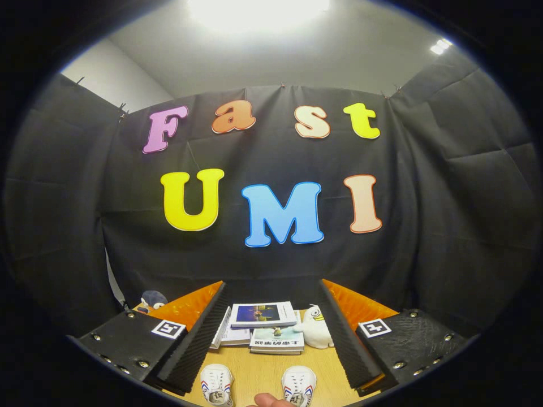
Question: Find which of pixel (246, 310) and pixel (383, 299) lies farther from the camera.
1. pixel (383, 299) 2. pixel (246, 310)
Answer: 1. pixel (383, 299)

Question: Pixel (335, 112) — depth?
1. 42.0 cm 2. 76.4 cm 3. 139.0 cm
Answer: 2. 76.4 cm

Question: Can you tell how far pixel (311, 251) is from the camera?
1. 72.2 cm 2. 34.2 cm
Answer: 1. 72.2 cm

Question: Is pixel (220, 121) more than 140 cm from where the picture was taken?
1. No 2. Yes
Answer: 1. No

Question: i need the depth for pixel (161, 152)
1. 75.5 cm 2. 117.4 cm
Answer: 1. 75.5 cm

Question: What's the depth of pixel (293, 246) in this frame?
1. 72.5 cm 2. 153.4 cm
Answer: 1. 72.5 cm

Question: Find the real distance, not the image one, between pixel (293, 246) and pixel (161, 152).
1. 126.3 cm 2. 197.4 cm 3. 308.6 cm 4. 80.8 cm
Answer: 4. 80.8 cm

